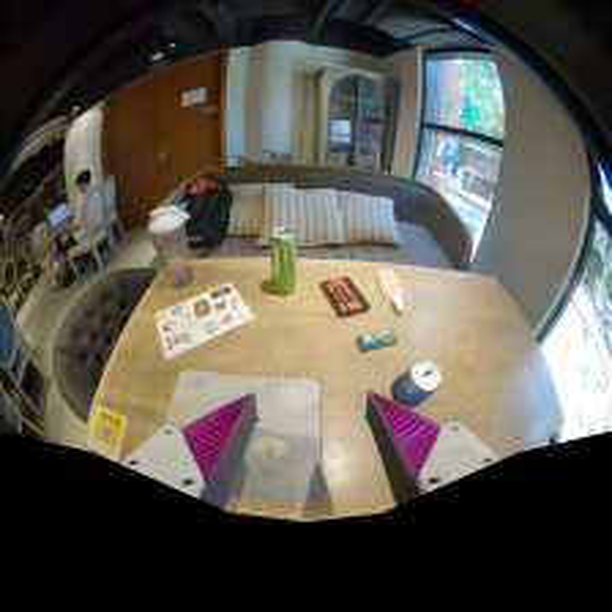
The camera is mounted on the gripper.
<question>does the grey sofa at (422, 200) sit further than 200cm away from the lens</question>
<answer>No.</answer>
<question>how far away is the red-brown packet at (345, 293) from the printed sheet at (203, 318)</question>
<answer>33.1cm.</answer>
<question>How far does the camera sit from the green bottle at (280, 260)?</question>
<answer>50.2cm.</answer>
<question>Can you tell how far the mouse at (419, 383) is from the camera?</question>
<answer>35.3cm.</answer>
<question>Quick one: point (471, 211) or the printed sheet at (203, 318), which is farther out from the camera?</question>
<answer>Point (471, 211).</answer>
